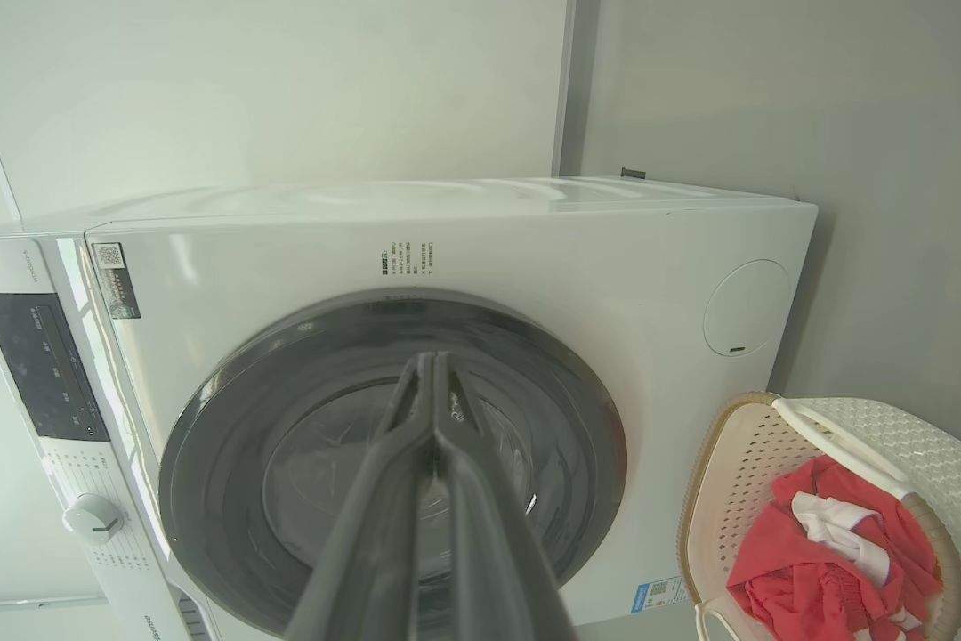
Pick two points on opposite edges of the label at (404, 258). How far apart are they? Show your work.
Actual size: about 4.8 cm
Endpoints: (381, 258), (433, 258)
Size in the image = 433 - 381 = 52 px
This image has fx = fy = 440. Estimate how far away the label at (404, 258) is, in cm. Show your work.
Depth = focal length * actual size / size in the image = 440 * 4.8 / 52 = 40.6 cm
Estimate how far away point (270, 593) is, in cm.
50.6
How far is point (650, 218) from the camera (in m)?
0.419
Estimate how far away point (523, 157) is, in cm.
98.0
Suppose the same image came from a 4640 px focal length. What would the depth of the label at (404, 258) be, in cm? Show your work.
Depth = focal length * actual size / size in the image = 4640 * 4.8 / 52 = 428.3 cm
